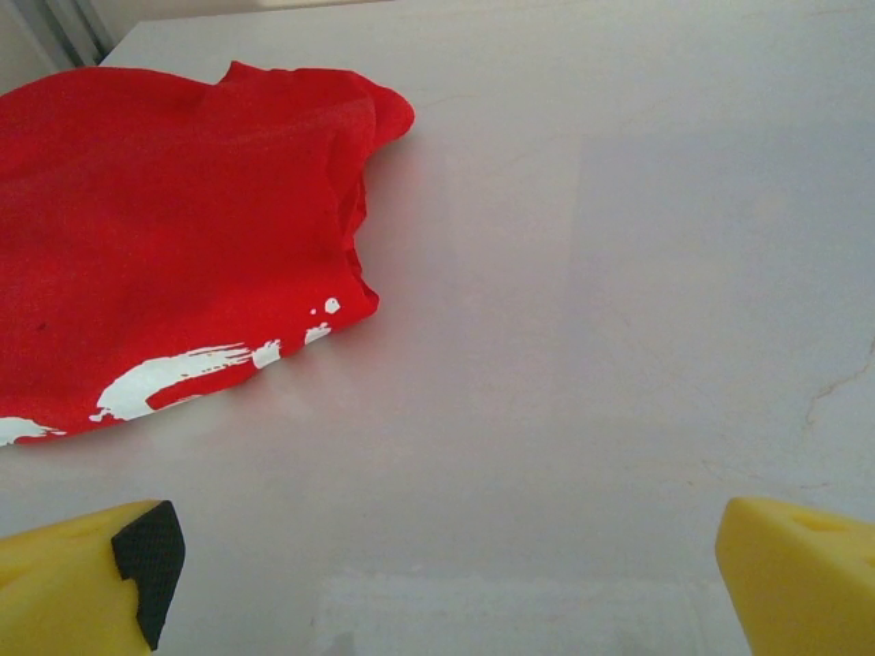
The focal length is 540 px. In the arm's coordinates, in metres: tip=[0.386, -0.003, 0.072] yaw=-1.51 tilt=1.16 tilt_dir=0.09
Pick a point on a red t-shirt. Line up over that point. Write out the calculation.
Red t-shirt: pixel (164, 233)
Where the gripper would land: (463, 608)
Offset right in the picture ≈ -0.090 m
Offset up in the picture ≈ 0.100 m
Picture right, in the arm's axes = (cos(yaw), sin(yaw)) = (cos(-1.51), sin(-1.51)) = (0.061, -0.998)
Picture up, in the arm's axes = (-sin(yaw), cos(yaw)) = (0.998, 0.061)
Move = offset right × picture right + offset up × picture up = -0.090 × (0.061, -0.998) + 0.100 × (0.998, 0.061) = (0.094, 0.096) m
Goal = tip + move = (0.386, -0.003) + (0.094, 0.096) = (0.480, 0.093) m
Length of the move = √(0.094² + 0.096²) = 0.134 m
Already lined up (within 0.02 m)? 0.134 ≥ 0.02, so no
